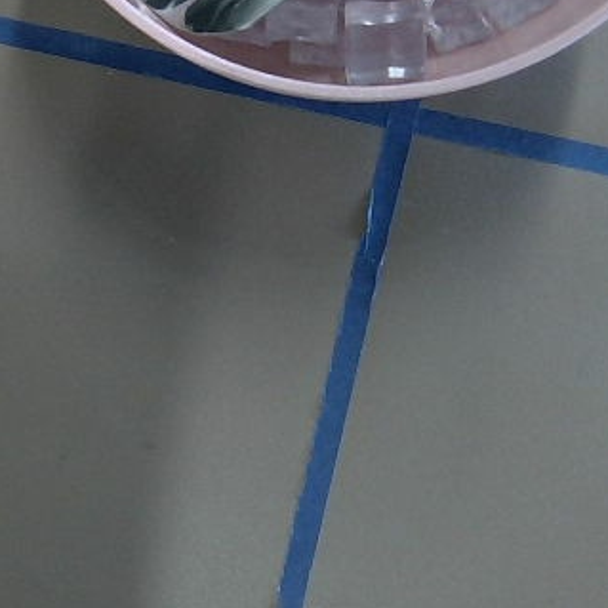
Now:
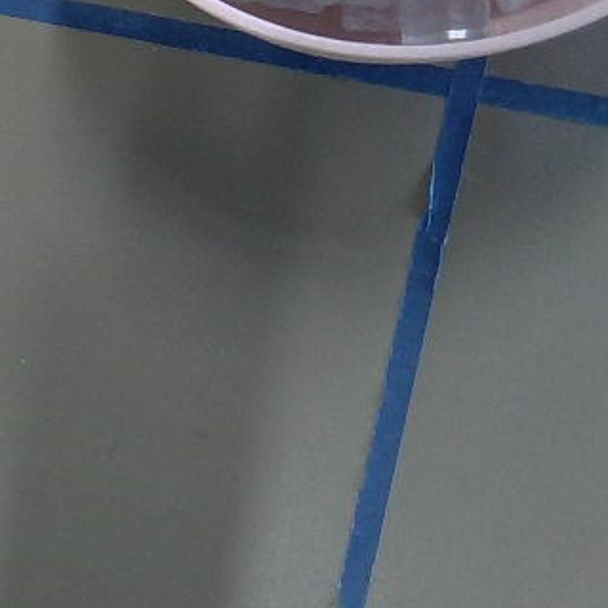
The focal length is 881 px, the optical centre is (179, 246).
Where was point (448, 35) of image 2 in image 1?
[389, 72]
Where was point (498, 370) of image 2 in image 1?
[428, 384]
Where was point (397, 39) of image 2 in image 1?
[341, 74]
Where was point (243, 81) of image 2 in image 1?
[194, 106]
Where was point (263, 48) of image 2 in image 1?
[214, 75]
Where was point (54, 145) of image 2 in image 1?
[9, 163]
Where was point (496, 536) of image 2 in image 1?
[425, 540]
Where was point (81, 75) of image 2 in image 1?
[37, 95]
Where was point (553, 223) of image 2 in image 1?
[480, 247]
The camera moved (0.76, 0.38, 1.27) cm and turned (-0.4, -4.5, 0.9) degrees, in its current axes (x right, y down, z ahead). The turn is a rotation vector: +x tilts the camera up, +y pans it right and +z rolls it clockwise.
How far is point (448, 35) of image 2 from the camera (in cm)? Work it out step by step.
In image 1: (389, 72)
Lens distortion: small
Corrected for the turn = (389, 72) rotated by (0.4, 4.5, -0.9) degrees = (461, 58)
Shift in y = 58 - 35 = 23 px
Pixels from centre = 58 - 246 = -188 px
Depth = (focal length * move down - pixels from centre * move ahead) / shift = (881 * 0.38 - (-188) * 1.27) / 23 = (334.78 - (-238.76)) / 23 = 573.54 / 23 = 24.9 cm
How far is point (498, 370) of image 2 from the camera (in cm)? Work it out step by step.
In image 1: (428, 384)
Lens distortion: small
Corrected for the turn = (428, 384) rotated by (0.4, 4.5, -0.9) degrees = (506, 377)
Shift in x = 506 - 498 = 8 px, too small to triangulate
Estimated depth: about 30.3 cm
